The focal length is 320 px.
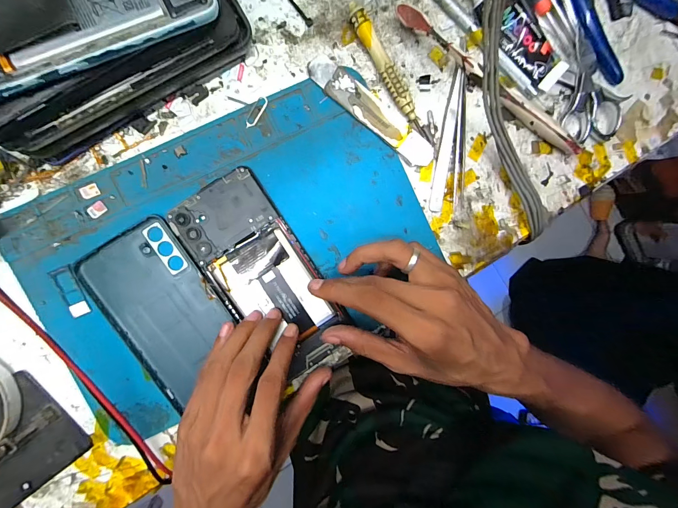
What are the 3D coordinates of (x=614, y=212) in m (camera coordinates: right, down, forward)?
(1.011, -0.151, 1.183)

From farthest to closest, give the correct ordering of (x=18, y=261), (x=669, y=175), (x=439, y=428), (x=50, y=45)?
1. (x=669, y=175)
2. (x=439, y=428)
3. (x=18, y=261)
4. (x=50, y=45)

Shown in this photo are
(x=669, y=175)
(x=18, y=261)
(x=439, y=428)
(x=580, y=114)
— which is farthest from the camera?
(x=669, y=175)

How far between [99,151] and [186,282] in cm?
11.5

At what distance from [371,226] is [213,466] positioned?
0.189 metres

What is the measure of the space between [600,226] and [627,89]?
119.5cm

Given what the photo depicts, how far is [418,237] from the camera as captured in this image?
26.2cm

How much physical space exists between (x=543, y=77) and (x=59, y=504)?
1.686 feet

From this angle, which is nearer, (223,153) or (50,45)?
(50,45)

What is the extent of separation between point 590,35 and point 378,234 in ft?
0.764

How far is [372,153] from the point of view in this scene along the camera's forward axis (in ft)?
0.834

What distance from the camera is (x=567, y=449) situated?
0.240 m

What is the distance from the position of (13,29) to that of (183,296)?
175mm

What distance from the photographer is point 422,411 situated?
1.127 ft

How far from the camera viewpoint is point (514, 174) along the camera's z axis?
25.3 centimetres

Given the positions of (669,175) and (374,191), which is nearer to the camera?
(374,191)

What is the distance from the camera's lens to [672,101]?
0.280 metres

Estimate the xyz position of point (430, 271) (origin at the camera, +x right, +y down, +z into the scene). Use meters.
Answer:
(0.061, 0.012, 0.214)

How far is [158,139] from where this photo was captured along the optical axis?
0.791 feet

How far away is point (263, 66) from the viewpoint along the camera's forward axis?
245mm

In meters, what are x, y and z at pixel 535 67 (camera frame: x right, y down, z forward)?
(0.156, -0.147, 0.255)

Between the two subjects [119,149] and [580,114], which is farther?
[580,114]

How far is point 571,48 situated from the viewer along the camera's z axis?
259mm
